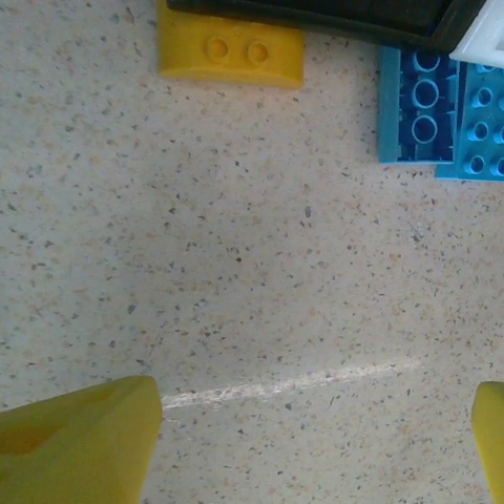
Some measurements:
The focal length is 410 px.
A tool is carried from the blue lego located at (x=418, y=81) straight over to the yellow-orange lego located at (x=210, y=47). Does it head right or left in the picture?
left
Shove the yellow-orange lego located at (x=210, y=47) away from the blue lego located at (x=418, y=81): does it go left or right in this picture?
left
